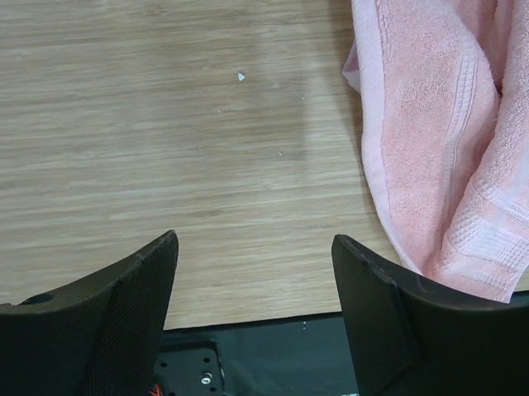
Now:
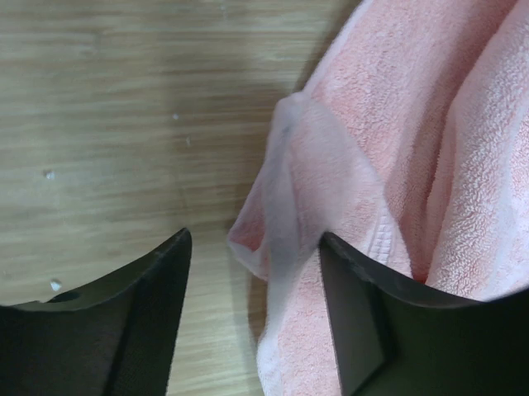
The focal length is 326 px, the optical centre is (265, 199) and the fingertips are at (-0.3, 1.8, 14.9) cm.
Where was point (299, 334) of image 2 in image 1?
[400, 149]
